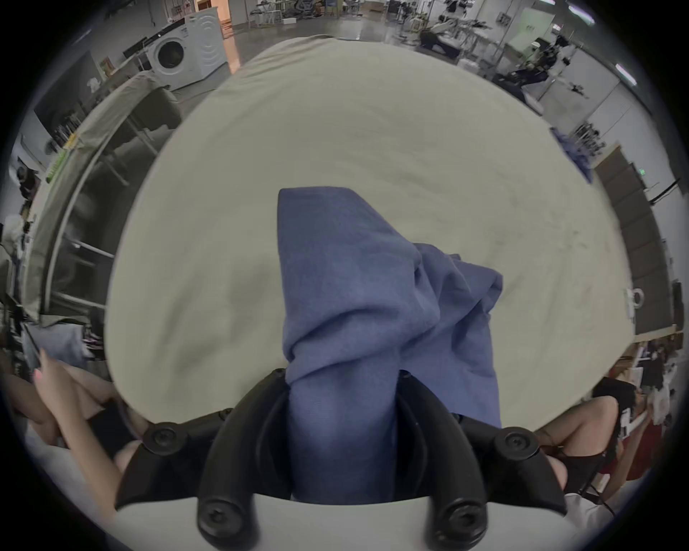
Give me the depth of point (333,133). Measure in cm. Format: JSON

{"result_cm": 22.8}

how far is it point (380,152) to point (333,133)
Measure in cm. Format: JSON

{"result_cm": 7.0}

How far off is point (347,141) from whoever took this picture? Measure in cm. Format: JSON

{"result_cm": 22.6}

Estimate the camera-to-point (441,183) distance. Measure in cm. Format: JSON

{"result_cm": 21.7}

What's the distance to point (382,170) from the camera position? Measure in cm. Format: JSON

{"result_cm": 21.5}

